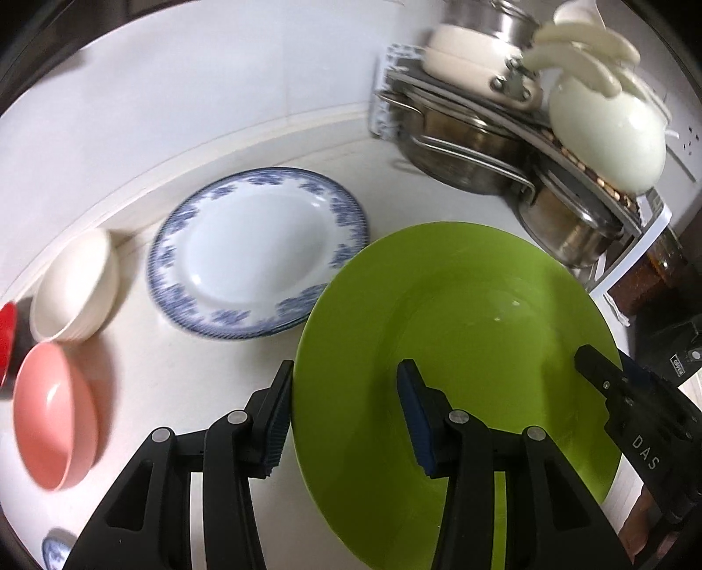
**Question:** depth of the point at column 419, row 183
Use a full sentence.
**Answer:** The point at column 419, row 183 lies at roughly 31.4cm from the camera.

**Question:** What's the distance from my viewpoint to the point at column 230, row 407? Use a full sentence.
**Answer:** Measured from the camera, the point at column 230, row 407 is 16.4cm away.

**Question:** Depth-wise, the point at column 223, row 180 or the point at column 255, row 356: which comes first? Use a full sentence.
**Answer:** Looking at the point at column 223, row 180 and the point at column 255, row 356, the camera sits closer to the point at column 255, row 356.

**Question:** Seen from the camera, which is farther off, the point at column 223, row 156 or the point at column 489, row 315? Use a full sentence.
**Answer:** Out of the point at column 223, row 156 and the point at column 489, row 315, the one further from the camera is the point at column 223, row 156.

